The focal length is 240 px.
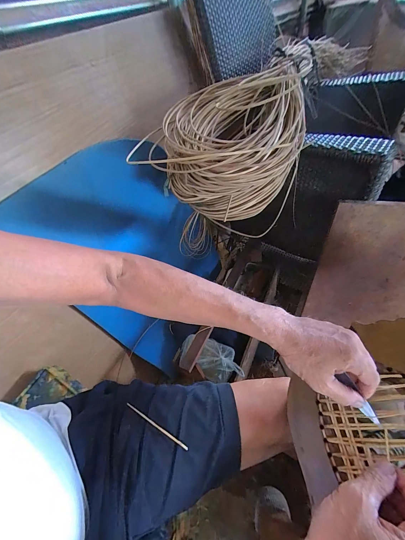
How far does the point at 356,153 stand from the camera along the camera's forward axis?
532mm

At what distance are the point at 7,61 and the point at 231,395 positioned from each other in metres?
0.744

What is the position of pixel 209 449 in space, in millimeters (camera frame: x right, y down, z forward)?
(11, 278, 365)

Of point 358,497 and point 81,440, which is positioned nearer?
point 358,497

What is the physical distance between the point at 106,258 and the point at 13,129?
1.382 feet

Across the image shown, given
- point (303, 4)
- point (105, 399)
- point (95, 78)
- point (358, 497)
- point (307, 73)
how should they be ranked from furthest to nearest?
point (303, 4) > point (307, 73) > point (95, 78) > point (105, 399) > point (358, 497)

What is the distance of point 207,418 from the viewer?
14.88 inches

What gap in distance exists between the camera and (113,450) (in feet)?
1.146

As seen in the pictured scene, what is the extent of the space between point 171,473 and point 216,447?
73mm

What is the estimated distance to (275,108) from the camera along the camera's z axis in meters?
0.488

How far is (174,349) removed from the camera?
0.808 m

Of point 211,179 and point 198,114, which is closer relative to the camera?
point 211,179

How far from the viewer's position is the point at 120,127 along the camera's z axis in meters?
0.692

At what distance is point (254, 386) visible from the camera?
404mm

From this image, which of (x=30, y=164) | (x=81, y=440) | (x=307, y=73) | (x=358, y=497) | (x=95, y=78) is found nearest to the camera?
(x=358, y=497)

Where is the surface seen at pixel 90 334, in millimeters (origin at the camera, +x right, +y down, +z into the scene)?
(-324, 188, 687)

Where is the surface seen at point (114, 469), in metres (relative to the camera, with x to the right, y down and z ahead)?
(-0.124, 0.281, 0.334)

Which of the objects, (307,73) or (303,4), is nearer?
(307,73)

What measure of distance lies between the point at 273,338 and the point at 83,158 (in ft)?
1.998

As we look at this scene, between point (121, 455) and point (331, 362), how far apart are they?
32.1 centimetres

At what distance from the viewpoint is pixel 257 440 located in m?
0.367

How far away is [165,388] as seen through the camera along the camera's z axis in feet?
1.470

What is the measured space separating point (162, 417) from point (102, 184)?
57.3cm
